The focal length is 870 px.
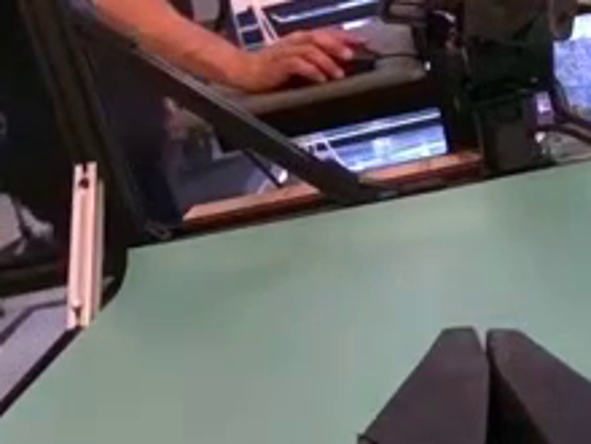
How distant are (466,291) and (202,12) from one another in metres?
2.12

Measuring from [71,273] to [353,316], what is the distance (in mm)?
286

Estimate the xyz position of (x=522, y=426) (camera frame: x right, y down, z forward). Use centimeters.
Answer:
(2.1, 1.9, 8.0)

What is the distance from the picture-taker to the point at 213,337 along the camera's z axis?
0.61m

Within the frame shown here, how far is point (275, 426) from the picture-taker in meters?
0.48

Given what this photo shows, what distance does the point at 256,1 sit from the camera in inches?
132.77

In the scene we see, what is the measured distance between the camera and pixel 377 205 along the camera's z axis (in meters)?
0.79

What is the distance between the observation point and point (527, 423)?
0.257 feet

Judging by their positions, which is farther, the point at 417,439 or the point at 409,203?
the point at 409,203

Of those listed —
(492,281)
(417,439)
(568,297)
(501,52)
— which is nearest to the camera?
(417,439)

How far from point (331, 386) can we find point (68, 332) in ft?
0.95

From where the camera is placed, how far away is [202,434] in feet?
1.61

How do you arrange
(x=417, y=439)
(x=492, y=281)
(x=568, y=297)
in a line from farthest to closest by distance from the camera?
(x=492, y=281), (x=568, y=297), (x=417, y=439)

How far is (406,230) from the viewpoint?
2.330 ft

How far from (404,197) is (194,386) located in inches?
11.97

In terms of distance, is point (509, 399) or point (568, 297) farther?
point (568, 297)

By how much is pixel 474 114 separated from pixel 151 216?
31.6 centimetres

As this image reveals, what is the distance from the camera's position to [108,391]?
581 mm

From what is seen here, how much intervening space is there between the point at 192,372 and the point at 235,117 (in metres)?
0.27

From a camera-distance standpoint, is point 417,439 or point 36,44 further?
point 36,44

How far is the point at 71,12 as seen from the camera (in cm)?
75.8

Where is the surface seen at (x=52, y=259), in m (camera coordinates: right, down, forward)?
(-0.228, 0.036, 0.877)

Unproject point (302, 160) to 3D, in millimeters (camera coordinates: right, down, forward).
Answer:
(9, -54, 770)
